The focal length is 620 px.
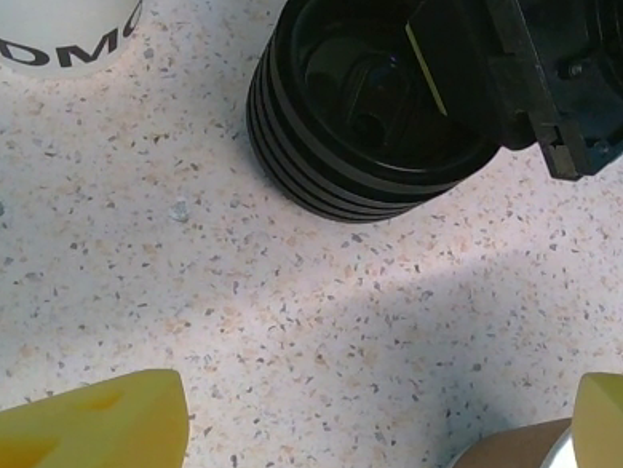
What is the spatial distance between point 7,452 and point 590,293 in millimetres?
265

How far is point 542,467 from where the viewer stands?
166mm

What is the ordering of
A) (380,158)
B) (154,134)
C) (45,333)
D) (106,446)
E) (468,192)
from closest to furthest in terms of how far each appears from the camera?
(106,446)
(380,158)
(45,333)
(154,134)
(468,192)

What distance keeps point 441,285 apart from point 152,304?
0.118 meters

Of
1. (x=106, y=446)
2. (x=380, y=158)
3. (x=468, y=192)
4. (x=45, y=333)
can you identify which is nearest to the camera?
(x=106, y=446)

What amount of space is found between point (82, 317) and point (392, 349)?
11.8 cm

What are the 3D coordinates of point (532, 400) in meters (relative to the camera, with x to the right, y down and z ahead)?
(0.094, 0.071, 0.264)

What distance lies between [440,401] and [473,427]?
0.018m

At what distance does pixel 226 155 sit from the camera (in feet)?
0.856

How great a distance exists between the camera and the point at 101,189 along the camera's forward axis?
0.246 m

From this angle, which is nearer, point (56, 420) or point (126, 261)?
point (56, 420)

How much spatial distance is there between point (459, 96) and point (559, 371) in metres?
0.143

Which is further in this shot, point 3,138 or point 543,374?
point 543,374

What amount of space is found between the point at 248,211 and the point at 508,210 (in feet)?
0.398

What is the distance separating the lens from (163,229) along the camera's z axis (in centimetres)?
24.8

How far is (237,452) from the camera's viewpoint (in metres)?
0.233

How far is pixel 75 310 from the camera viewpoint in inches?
9.19

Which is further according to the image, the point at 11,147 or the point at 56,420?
the point at 11,147

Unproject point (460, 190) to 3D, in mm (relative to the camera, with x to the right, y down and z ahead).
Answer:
(69, -20, 283)

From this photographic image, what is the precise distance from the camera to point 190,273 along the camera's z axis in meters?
0.246

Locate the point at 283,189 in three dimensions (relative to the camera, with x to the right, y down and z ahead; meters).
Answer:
(-0.010, -0.018, 0.245)

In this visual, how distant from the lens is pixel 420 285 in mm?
266

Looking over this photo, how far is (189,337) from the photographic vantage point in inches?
9.44
